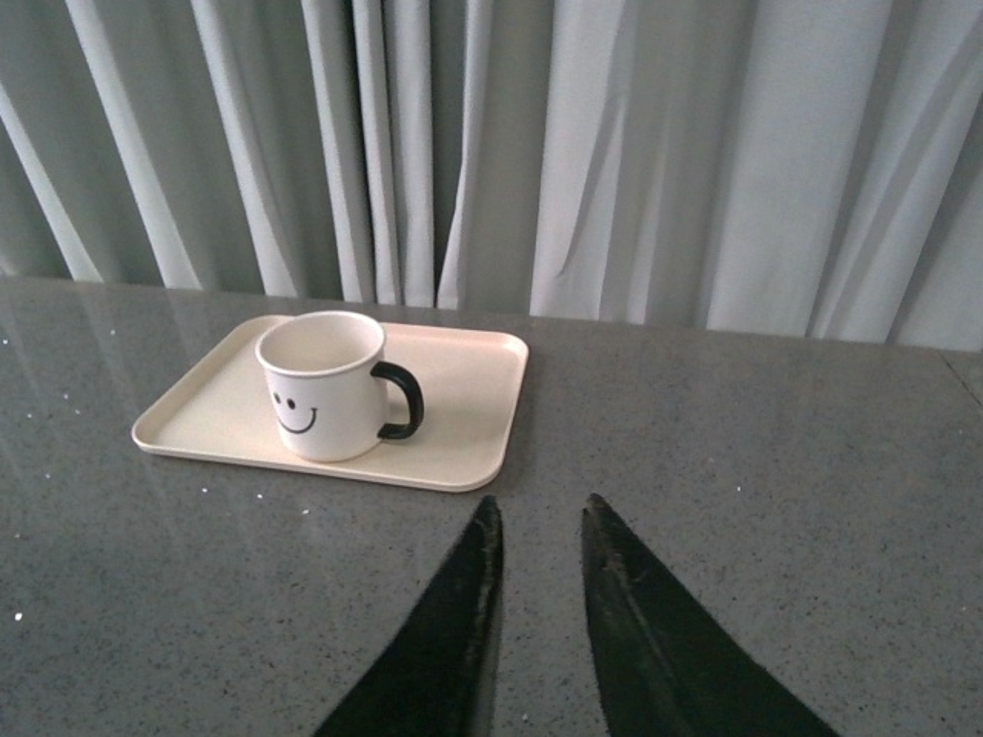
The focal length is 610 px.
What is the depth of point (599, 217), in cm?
58.8
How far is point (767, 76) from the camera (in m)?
0.503
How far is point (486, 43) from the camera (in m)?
0.526
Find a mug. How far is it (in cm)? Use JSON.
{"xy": [323, 344], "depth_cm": 50.4}
